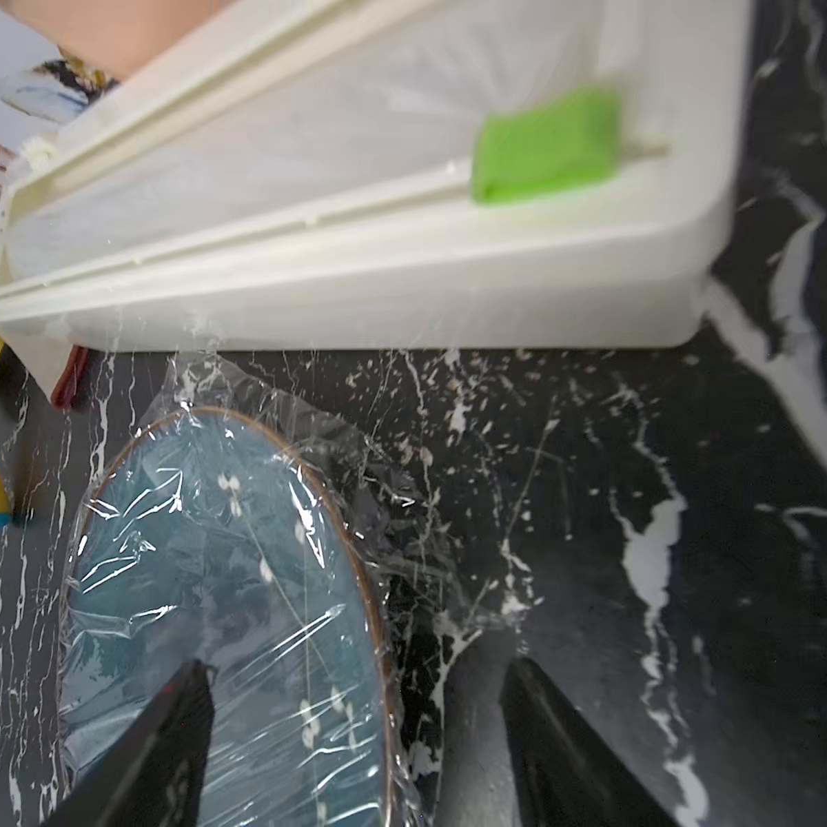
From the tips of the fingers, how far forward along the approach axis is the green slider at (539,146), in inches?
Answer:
0.7 inches in the pointing direction.
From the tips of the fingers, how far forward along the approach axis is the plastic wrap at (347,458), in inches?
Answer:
4.2 inches in the pointing direction.
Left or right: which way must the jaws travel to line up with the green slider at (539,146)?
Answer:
Confirmed: right.
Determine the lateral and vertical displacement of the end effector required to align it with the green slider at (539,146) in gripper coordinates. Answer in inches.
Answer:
Move the gripper 1.1 inches to the right and 3.6 inches up.
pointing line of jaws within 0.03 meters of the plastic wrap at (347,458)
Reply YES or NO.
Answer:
YES.
